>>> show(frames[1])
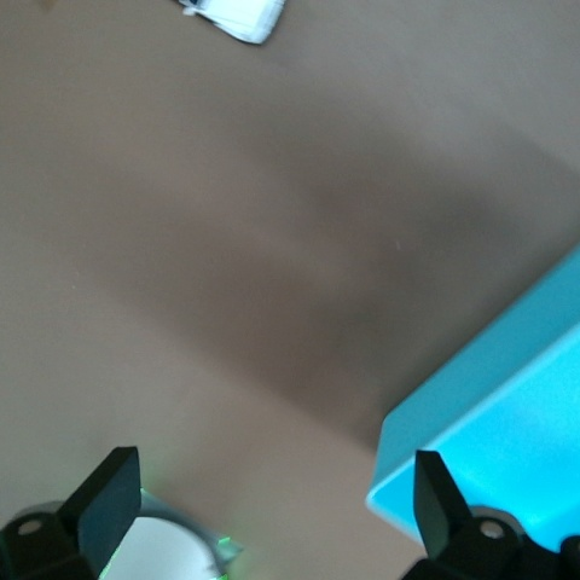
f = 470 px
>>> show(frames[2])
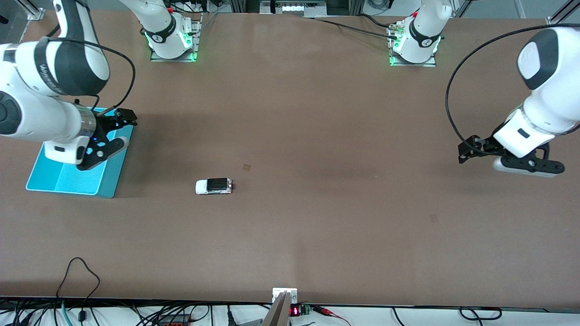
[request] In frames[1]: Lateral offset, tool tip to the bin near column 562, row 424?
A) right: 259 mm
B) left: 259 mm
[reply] A
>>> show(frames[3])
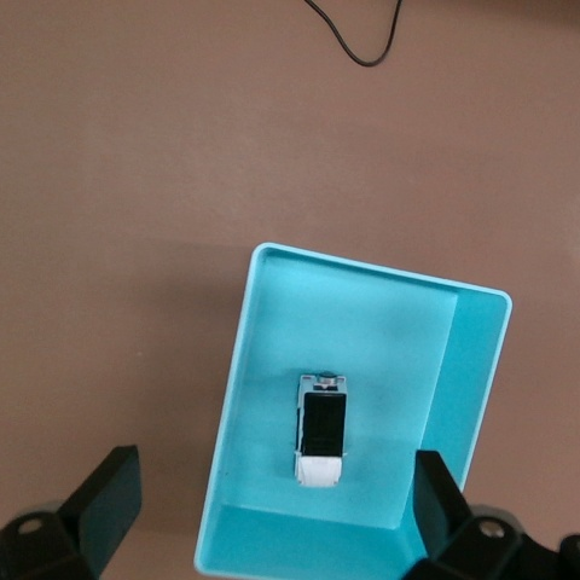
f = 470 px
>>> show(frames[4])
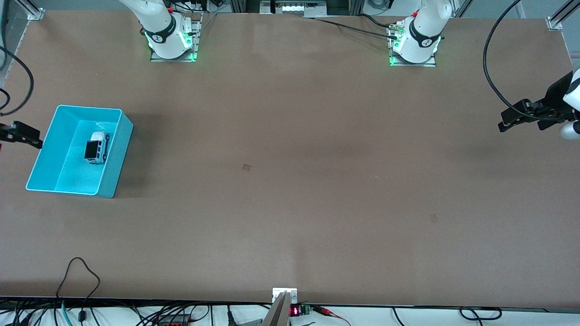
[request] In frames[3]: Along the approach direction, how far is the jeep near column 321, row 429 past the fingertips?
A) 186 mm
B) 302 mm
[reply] B
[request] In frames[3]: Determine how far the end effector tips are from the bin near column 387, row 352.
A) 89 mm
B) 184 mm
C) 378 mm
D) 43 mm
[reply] C
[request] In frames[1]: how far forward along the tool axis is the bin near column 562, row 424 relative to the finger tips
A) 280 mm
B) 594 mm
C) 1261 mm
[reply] A
